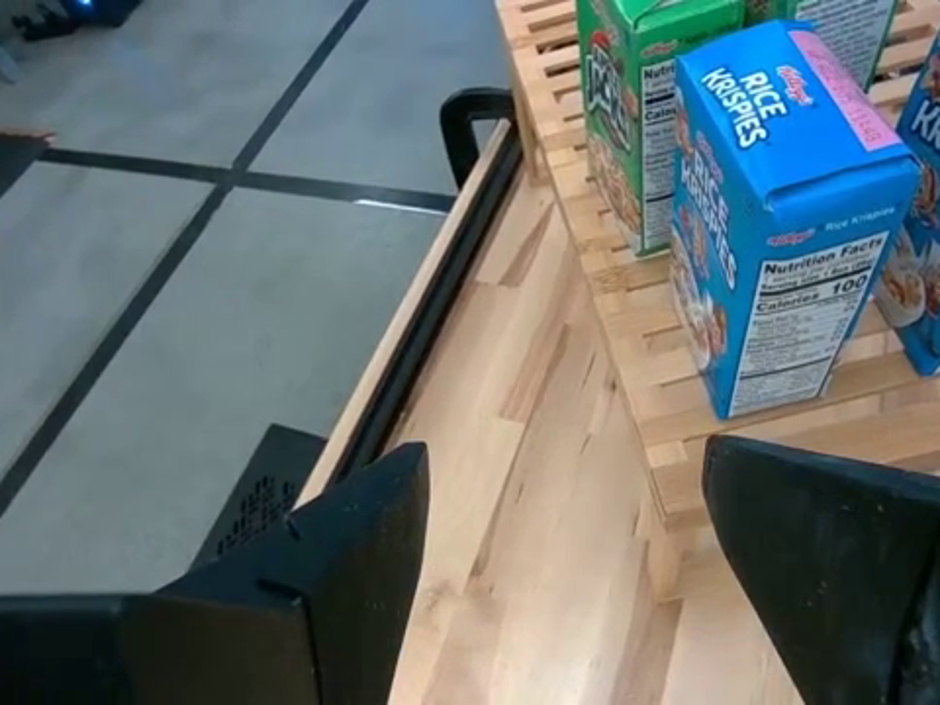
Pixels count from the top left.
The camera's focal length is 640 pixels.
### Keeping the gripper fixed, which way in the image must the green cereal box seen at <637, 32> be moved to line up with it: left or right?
left

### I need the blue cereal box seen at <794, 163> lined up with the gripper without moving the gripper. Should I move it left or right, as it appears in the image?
left

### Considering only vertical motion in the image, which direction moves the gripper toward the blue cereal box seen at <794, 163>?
up

